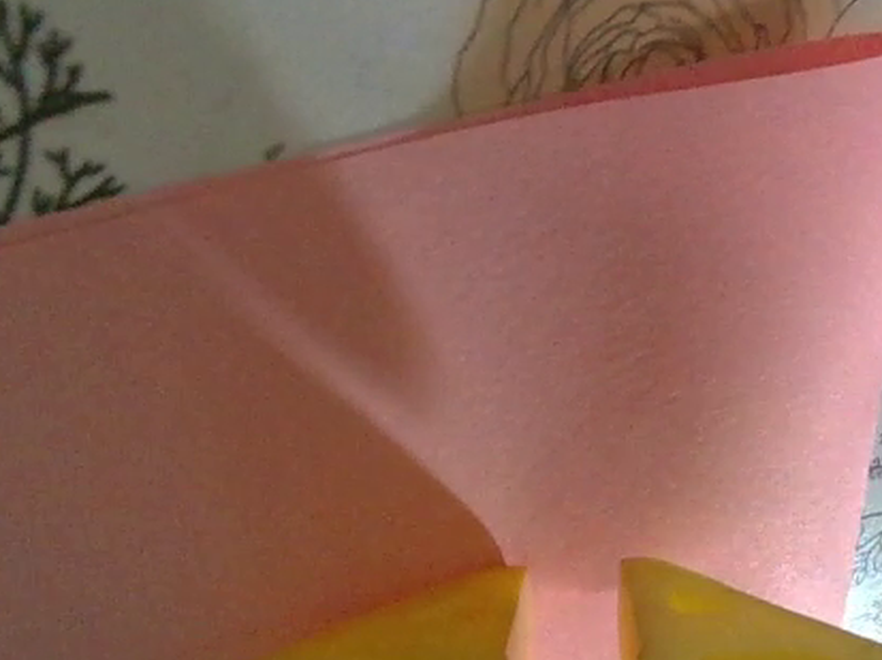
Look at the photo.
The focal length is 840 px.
Question: How far left/right, up/down and in/out from the fingertips is the pink sheet at (564,338), in cm? Round it. Leave out the unit. Use signs: + is right and up and forward.
Answer: [0, 3, 0]

